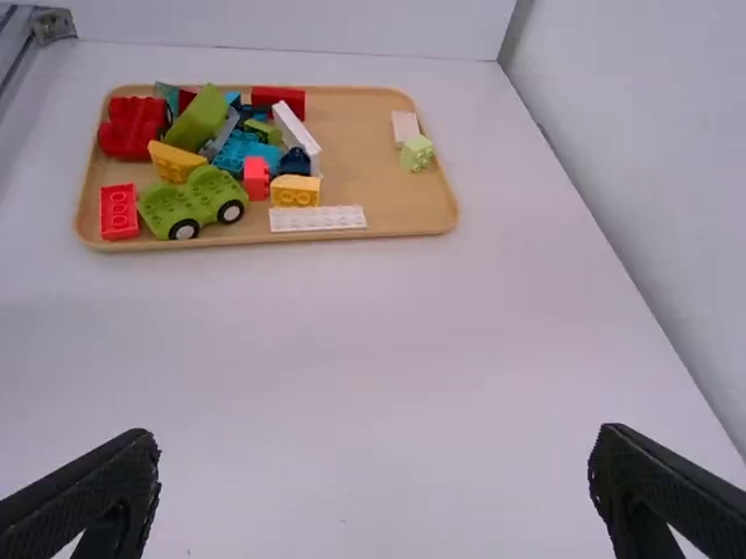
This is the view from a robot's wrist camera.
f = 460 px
the flat red brick span across (inches)	1.3
the flat red brick observed depth (inches)	17.0
